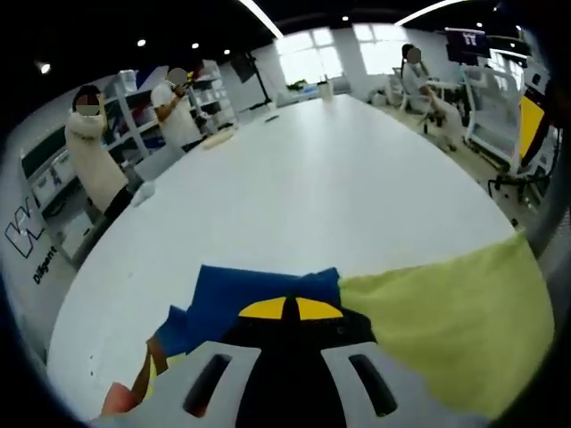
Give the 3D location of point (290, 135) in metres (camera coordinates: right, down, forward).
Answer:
(0.003, -0.255, 0.583)

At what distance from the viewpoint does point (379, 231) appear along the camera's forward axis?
184mm

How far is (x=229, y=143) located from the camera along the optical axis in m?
0.816

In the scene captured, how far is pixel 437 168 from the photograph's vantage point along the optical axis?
0.235m

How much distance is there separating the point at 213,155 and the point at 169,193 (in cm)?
27.1

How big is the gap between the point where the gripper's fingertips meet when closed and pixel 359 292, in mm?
61

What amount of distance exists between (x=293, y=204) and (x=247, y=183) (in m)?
0.151

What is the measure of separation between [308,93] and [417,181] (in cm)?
318.9

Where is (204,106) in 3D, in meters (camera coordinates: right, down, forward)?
(-1.642, -2.069, 2.989)

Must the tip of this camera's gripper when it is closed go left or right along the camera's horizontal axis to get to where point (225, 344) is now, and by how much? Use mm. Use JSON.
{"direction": "left", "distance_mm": 22}

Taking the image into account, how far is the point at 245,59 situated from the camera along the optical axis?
4.253 feet

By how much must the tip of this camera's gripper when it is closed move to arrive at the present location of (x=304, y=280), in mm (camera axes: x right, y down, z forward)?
(15, 4, 24)

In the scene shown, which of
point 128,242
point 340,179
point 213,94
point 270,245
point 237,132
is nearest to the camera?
point 270,245

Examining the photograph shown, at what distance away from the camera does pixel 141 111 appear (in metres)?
1.931

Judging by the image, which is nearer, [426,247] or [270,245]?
[426,247]

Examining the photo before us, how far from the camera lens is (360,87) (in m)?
4.244

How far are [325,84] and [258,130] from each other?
687 mm

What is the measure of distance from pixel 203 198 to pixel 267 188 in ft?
0.532

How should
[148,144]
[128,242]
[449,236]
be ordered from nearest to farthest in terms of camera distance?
[449,236] < [128,242] < [148,144]

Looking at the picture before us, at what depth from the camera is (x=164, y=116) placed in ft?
3.357

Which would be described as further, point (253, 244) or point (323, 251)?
point (253, 244)

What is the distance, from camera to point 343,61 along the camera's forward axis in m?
3.874

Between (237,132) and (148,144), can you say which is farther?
(148,144)

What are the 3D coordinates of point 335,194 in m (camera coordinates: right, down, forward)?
(0.063, -0.026, 0.258)

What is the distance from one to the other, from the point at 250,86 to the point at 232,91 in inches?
20.97

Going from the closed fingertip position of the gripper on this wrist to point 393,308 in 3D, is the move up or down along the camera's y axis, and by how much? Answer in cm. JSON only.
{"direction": "down", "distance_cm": 2.2}

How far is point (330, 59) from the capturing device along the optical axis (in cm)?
388.6
